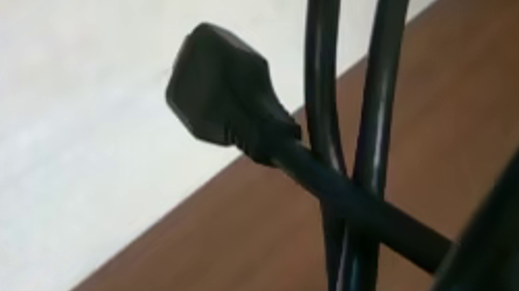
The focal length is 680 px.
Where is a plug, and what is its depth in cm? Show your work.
Pixel: (225, 102)
Endpoints: (194, 136), (266, 64)
Span in pixels = √((266 - 194)² + (136 - 64)²) = 102 px
Real span ≈ 1.9 cm
Distance = focal length × real span / span in pixels = 680 × 1.9 / 102 = 12.7 cm
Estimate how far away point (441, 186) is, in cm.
56.5
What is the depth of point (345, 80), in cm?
68.8
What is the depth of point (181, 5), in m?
0.537
